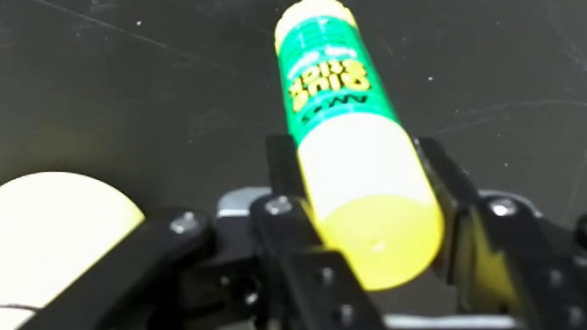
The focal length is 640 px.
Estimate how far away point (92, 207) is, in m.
0.266
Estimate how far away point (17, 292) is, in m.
0.211
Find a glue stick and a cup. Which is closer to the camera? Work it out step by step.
Glue stick: at (375, 209), depth ≈ 13.7 cm
Cup: at (52, 220), depth ≈ 25.1 cm
Depths: 13.7 < 25.1
Answer: glue stick
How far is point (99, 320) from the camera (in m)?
0.093
